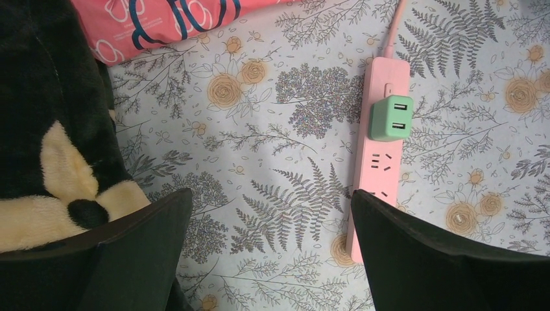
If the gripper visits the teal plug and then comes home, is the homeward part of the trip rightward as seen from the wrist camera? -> No.
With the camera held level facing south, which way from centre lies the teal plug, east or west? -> West.
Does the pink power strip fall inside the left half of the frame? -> No.
